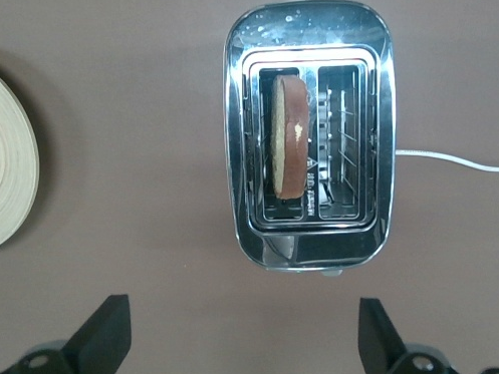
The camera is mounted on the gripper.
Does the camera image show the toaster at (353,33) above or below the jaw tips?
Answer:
above
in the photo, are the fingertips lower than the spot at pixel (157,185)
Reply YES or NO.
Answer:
YES
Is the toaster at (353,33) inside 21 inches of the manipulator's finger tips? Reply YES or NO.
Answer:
YES
